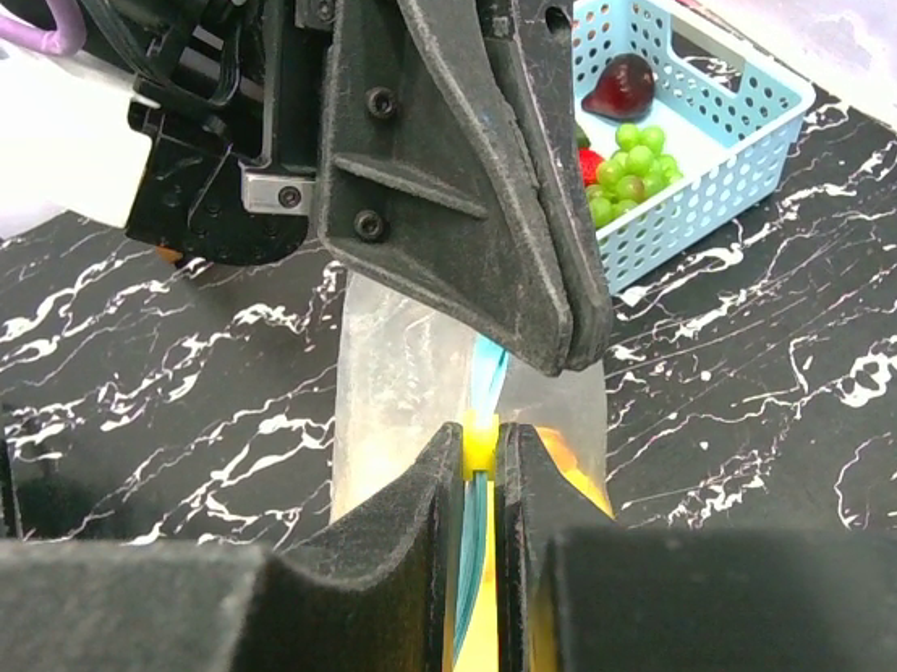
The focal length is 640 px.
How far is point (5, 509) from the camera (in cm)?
44.8
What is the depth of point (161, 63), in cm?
20.8
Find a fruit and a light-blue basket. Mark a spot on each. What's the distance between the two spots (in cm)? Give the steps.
Fruit: pixel (624, 91), depth ≈ 51.2 cm
Light-blue basket: pixel (732, 122), depth ≈ 48.2 cm
Offset across the image ≈ 8.6 cm
Depth offset = 51.2 − 48.2 = 3.0 cm
Straight-line distance = √(offset across the image² + depth offset²) = √(8.6² + 3.0²) = 9.1 cm
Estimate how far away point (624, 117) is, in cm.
53.0
